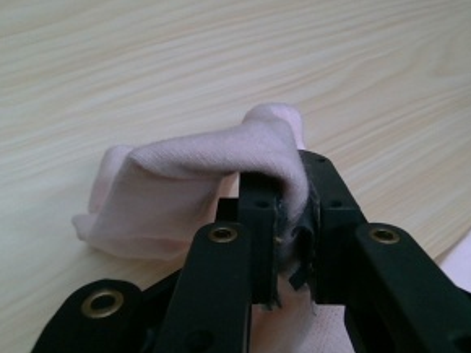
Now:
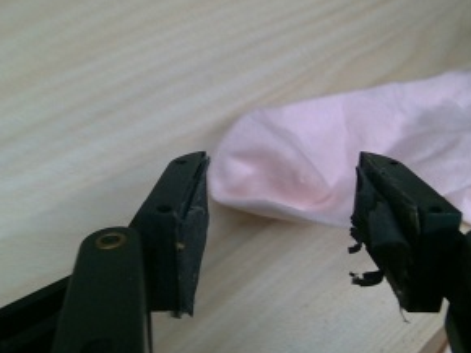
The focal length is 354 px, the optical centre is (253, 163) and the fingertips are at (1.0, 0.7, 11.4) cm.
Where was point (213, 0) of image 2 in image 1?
[256, 11]
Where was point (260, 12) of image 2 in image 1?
[291, 23]
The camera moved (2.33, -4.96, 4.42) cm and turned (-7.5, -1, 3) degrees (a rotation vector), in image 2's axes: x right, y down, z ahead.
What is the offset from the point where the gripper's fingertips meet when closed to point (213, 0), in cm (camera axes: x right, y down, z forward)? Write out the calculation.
In image 1: (256, 11)
Lens distortion: small
Without the rotation = (256, 11) rotated by (7.5, 1, -3) degrees = (253, -48)
Parallax in y = -48 - 0 = -48 px
Pixels from centre = -48 - 163 = -211 px
Depth = (focal length × move down - pixels from centre × move ahead) / parallax = (354 × (-4.96) - (-211) × 4.42) / (-48) = (-1755.84 - (-932.62)) / (-48) = -823.22 / (-48) = 17.2 cm
Right of the camera = (x - centre x) × depth / focal length = (213 - 253) × 17.2 / 354 = -1.9 cm
Down from the camera = (y - centre y) × depth / focal length = (0 - 163) × 17.2 / 354 = -7.9 cm
Offset = (right, down, depth) - fingertips = (-1.9, -7.9, 17.2) - (1.0, 0.7, 11.4) = (-2.9, -8.6, 5.8) cm
Between the fingers? no
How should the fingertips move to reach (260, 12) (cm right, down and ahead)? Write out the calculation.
In image 1: (291, 23)
Lens distortion: small
Without the rotation = (291, 23) rotated by (7.5, 1, -3) degrees = (291, -36)
Parallax in y = -36 - 12 = -48 px
Pixels from centre = -36 - 163 = -199 px
Depth = (focal length × move down - pixels from centre × move ahead) / parallax = (354 × (-4.96) - (-199) × 4.42) / (-48) = (-1755.84 - (-879.58)) / (-48) = -876.26 / (-48) = 18.3 cm
Right of the camera = (x - centre x) × depth / focal length = (260 - 253) × 18.3 / 354 = 0.4 cm
Down from the camera = (y - centre y) × depth / focal length = (12 - 163) × 18.3 / 354 = -7.8 cm
Offset = (right, down, depth) - fingertips = (0.4, -7.8, 18.3) - (1.0, 0.7, 11.4) = (-0.6, -8.5, 6.9) cm
Between the fingers? no
